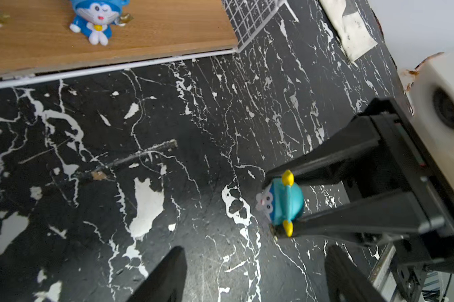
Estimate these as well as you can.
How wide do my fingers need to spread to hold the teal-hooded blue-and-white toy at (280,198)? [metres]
Around 0.025 metres, I'd say.
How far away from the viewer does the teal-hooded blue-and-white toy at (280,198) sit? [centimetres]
Looks like 13.0 centimetres.
